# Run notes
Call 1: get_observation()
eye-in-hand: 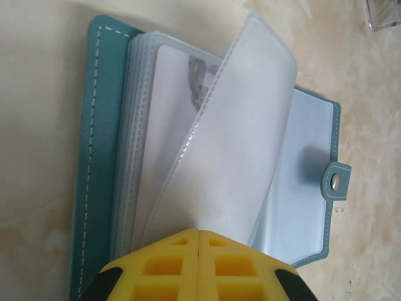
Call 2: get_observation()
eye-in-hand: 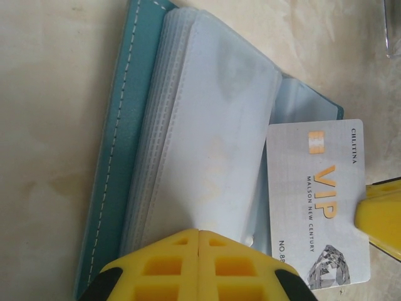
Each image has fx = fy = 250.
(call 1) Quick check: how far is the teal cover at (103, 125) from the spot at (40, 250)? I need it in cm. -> 4.3 cm
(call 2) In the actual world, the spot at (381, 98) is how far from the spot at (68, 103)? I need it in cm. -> 28.8 cm
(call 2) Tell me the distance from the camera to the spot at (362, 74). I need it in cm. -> 21.2 cm
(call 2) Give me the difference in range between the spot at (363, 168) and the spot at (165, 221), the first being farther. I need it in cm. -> 4.3 cm
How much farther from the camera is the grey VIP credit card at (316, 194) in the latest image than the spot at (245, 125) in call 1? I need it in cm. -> 2.4 cm
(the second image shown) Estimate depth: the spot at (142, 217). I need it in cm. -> 8.1 cm
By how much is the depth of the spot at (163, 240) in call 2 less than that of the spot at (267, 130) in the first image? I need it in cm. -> 3.0 cm
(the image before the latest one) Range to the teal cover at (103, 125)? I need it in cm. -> 8.0 cm
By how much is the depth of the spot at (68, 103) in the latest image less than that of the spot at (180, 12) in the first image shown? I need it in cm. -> 2.6 cm
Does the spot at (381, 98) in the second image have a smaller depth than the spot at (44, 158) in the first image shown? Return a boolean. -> false
